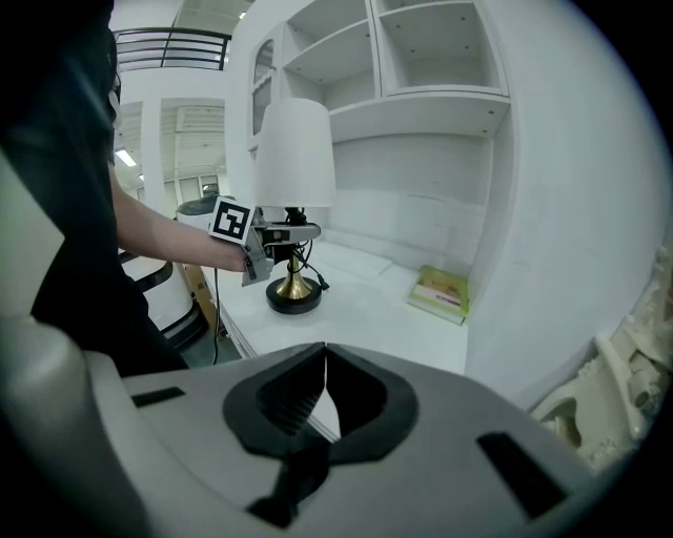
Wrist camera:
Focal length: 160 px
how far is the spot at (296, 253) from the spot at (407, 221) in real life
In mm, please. 458
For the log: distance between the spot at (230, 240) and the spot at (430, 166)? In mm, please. 621
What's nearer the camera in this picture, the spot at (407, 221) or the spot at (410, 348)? spot at (410, 348)
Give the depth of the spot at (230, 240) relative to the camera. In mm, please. 225
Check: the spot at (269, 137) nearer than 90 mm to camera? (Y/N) N
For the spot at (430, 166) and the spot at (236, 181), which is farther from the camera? spot at (236, 181)
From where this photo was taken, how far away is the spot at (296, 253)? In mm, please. 327
